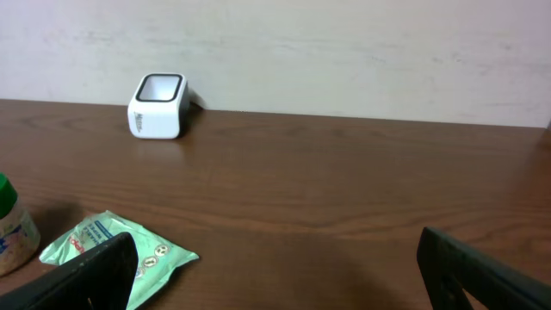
**Split the photo with one vertical cut so the mint-green packet located at (161, 257) and the bottle located at (20, 236) land in different parts: is the bottle located at (20, 236) in the right or left part?**
left

**Measuring x from the photo's centre, increasing to the right, is the bottle located at (20, 236)'s horizontal error negative or positive?**
negative

